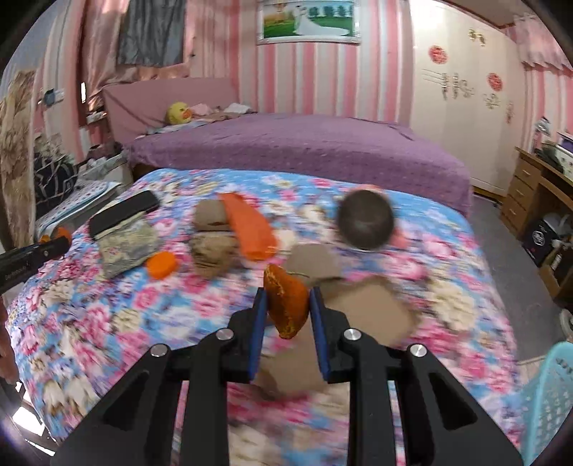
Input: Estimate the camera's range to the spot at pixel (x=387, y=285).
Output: 20.8 centimeters.
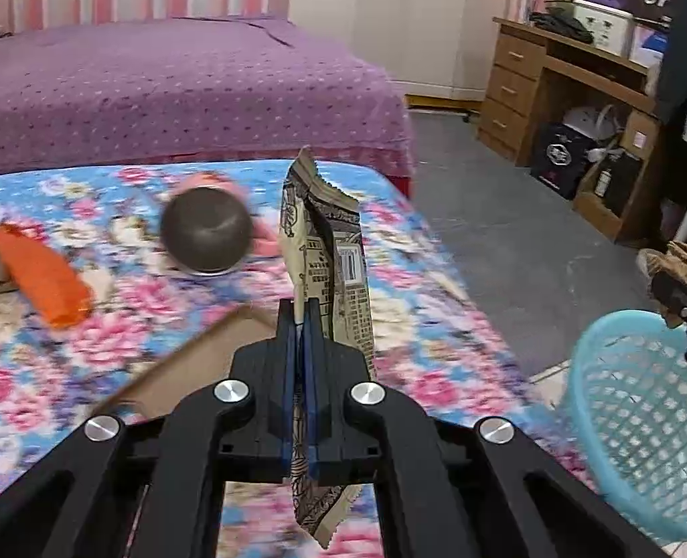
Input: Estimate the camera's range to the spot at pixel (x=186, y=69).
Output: 89.1 centimeters.
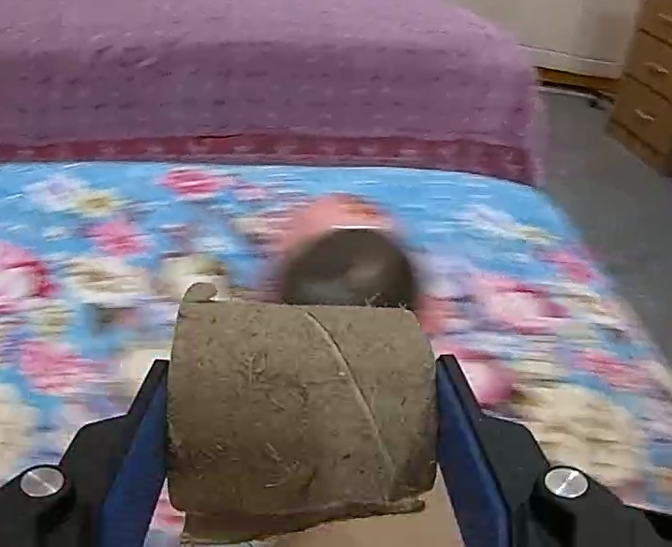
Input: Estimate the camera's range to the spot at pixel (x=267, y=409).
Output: 10.5 centimeters.
